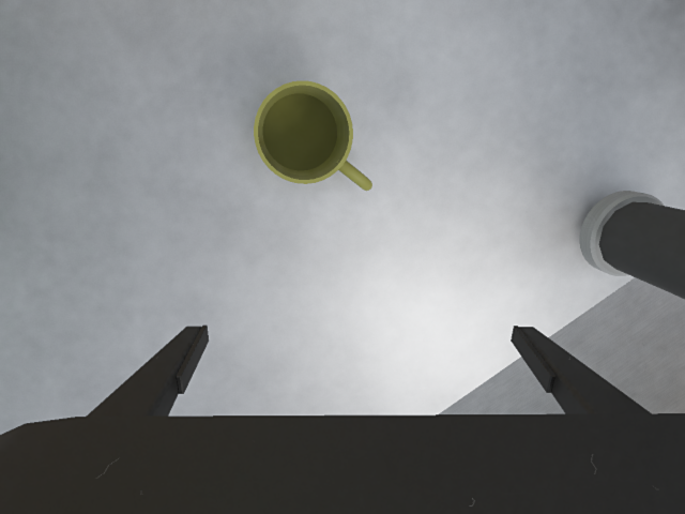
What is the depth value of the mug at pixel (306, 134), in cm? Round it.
Depth: 39 cm.

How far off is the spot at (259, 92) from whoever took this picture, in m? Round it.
The spot at (259, 92) sits about 0.38 m away.

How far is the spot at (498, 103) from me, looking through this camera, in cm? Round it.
Looks like 41 cm.

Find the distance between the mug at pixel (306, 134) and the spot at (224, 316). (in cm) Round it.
Roughly 20 cm.

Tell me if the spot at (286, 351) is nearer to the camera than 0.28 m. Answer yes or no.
no

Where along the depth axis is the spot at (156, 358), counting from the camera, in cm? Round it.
Estimated at 12 cm.

